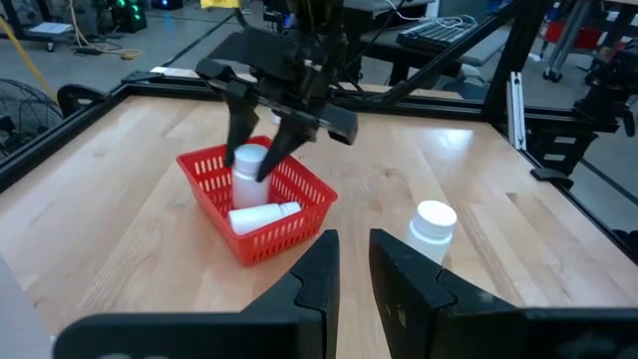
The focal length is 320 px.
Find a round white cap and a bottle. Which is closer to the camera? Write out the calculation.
Round white cap: pixel (249, 153), depth ≈ 33.6 cm
Bottle: pixel (431, 228), depth ≈ 28.4 cm
Comparison: 28.4 < 33.6
Answer: bottle
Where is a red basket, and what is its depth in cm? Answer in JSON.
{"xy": [297, 185], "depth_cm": 37.4}
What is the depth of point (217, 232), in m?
0.35
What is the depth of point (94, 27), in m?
3.51
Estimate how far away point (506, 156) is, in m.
0.55
